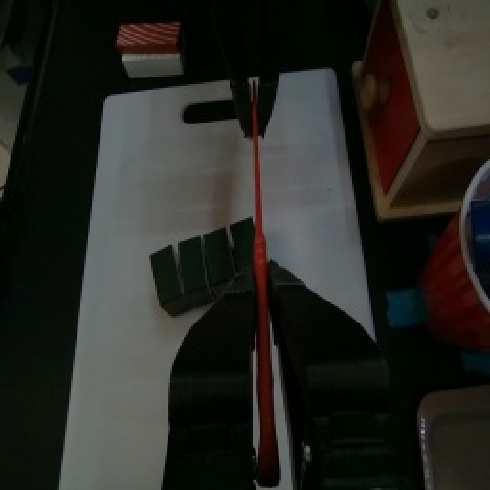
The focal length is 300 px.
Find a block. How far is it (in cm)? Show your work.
Pixel: (221, 268)
Edges: (207, 264), (232, 260)
Apparent size = sqrt((232 - 207)^2 + (264 - 260)^2) = 25 px
Physical size: about 2.2 cm
Distance = focal length * physical size / apparent size = 300 * 2.2 / 25 = 26.4 cm
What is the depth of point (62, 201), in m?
0.347
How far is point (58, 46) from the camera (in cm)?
43.0
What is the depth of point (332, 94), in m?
0.359
